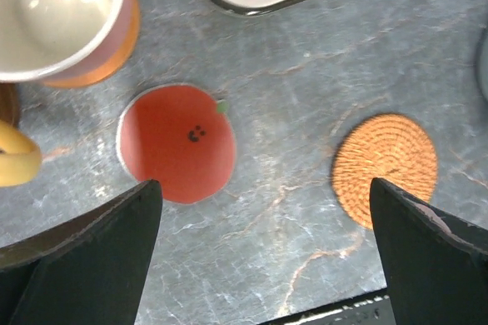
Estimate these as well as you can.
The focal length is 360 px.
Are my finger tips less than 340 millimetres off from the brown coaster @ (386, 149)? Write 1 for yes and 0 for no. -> 1
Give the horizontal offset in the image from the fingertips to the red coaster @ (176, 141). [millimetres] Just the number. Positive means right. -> -63
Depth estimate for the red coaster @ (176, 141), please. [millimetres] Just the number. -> 253
